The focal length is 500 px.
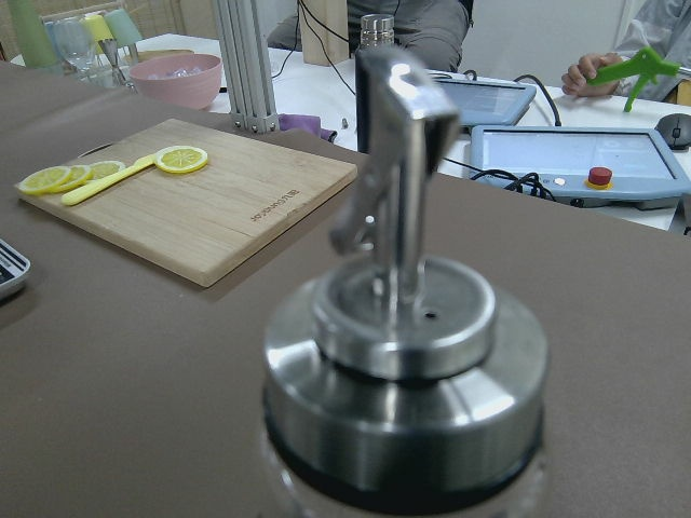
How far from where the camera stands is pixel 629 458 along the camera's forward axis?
28.6 cm

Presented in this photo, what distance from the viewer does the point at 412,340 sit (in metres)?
0.158

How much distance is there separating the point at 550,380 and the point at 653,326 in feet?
0.337

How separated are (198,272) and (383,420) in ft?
1.017

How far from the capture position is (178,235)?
0.473 meters

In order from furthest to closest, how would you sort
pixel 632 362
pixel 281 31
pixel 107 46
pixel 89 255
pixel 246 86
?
1. pixel 281 31
2. pixel 107 46
3. pixel 246 86
4. pixel 89 255
5. pixel 632 362

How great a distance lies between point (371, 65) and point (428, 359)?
0.095 metres

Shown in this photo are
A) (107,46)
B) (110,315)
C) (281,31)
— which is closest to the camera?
(110,315)

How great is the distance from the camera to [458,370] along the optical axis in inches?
6.40

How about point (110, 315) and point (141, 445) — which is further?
point (110, 315)

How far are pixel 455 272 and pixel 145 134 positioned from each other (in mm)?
615

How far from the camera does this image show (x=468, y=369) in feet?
0.542

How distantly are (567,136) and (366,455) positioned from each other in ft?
2.610

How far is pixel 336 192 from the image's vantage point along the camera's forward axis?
552 mm

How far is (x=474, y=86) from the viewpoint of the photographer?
1048 millimetres

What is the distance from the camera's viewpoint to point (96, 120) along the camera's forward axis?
786mm

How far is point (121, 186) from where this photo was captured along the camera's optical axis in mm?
561

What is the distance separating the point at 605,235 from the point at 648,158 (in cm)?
37.1

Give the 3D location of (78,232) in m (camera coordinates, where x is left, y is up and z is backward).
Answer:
(0.279, 0.026, -0.519)

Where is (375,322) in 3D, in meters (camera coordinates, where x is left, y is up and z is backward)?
(-0.009, -0.021, -0.164)

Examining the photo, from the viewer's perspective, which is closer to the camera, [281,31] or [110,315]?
[110,315]

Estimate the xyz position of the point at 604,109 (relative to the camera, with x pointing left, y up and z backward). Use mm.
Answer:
(-507, 292, -982)

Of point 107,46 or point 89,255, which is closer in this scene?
point 89,255
